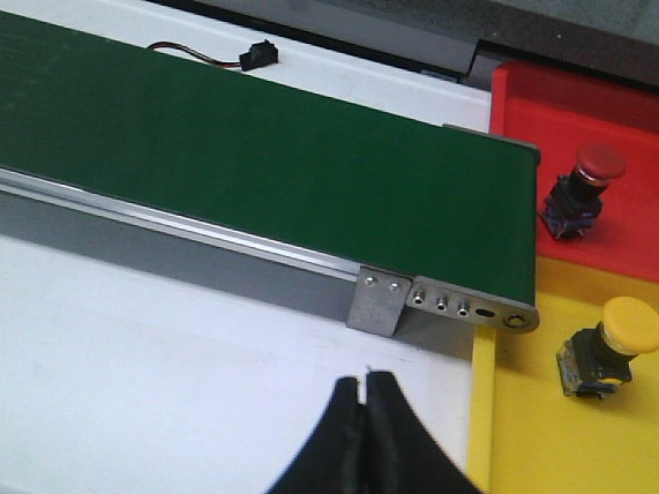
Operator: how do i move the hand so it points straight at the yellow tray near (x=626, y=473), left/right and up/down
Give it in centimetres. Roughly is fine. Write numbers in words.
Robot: Right by sixteen centimetres, down by eighteen centimetres.
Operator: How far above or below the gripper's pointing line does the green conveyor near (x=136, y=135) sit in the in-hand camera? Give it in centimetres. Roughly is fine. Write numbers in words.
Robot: Up by two centimetres.
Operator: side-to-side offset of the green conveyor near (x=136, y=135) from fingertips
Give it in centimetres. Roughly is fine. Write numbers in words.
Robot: Left by fifteen centimetres.
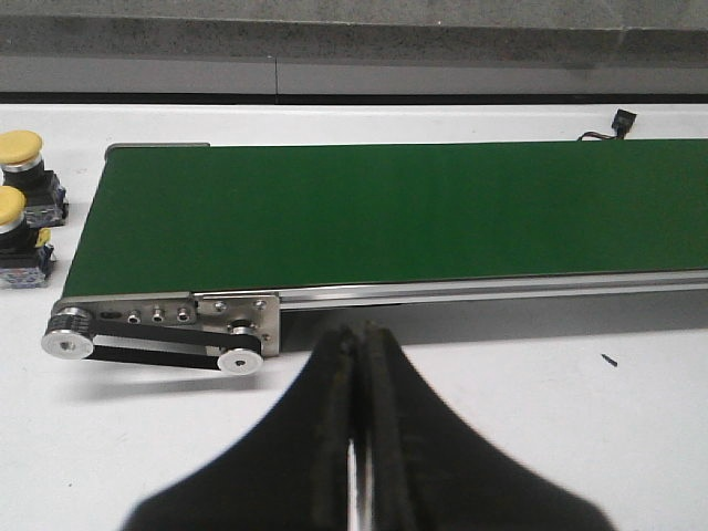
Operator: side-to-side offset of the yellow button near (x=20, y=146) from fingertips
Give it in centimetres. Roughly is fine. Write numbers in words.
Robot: Left by twenty-five centimetres.
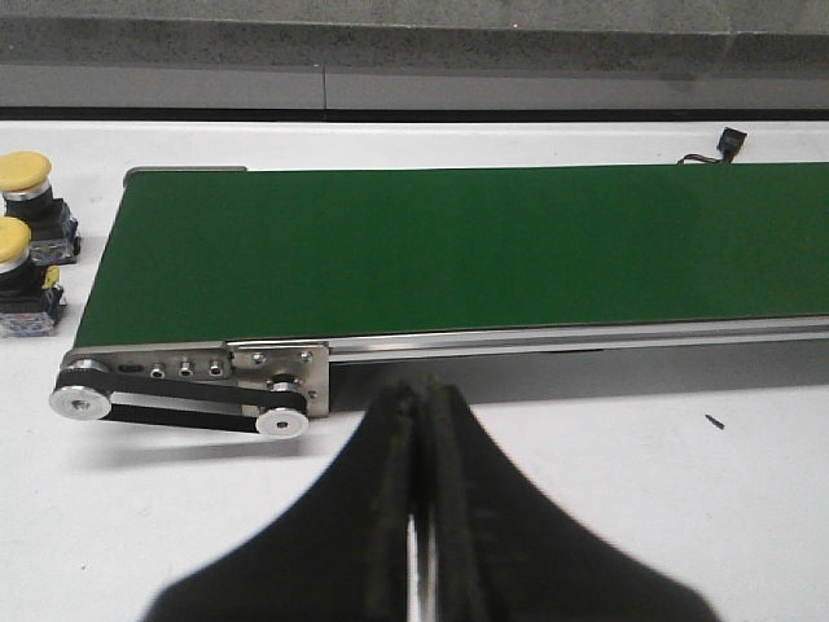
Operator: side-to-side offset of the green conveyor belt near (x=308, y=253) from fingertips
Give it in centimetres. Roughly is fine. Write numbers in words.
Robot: Left by six centimetres.
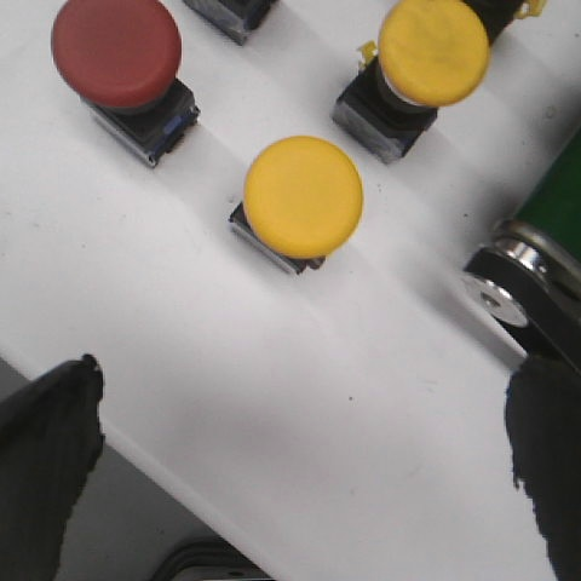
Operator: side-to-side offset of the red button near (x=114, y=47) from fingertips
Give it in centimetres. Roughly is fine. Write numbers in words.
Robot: Left by six centimetres.
